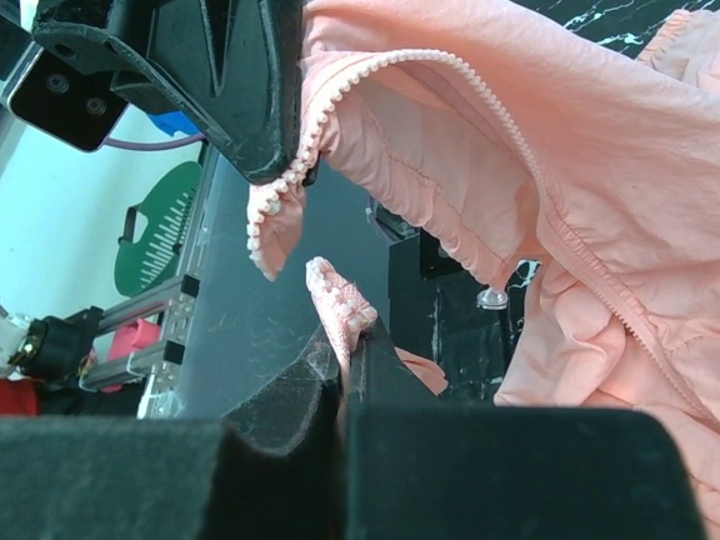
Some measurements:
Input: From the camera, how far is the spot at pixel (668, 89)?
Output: The distance between the lens and the spot at pixel (668, 89) is 18.4 centimeters.
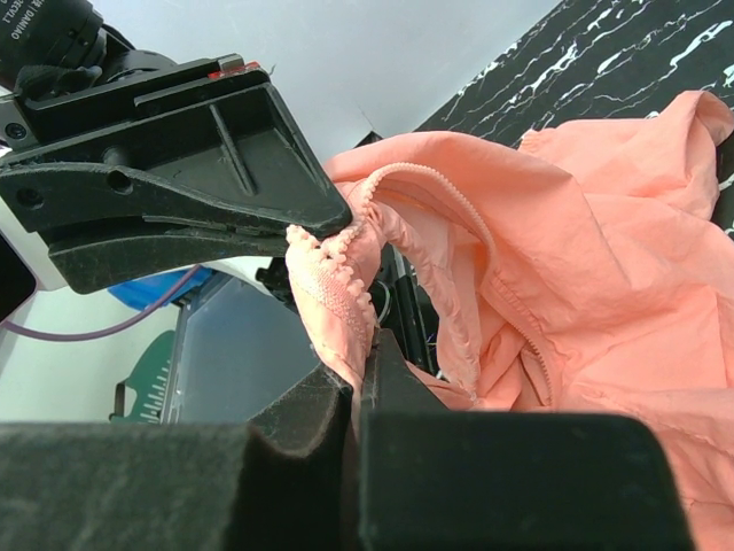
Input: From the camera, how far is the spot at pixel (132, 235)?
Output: The distance between the lens and the spot at pixel (132, 235) is 18.4 centimeters.
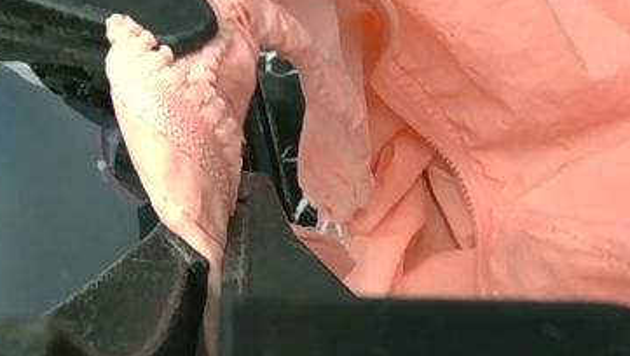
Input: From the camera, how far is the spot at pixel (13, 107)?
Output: The distance between the lens and the spot at pixel (13, 107) is 75.7 centimeters.
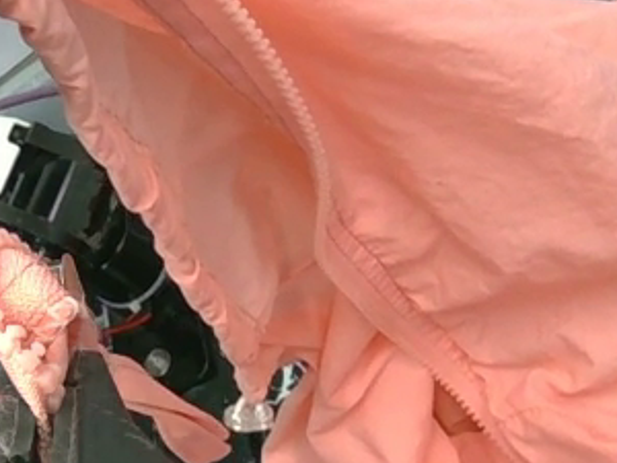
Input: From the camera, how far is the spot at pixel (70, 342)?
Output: The distance between the lens and the spot at pixel (70, 342) is 13.2 centimeters.
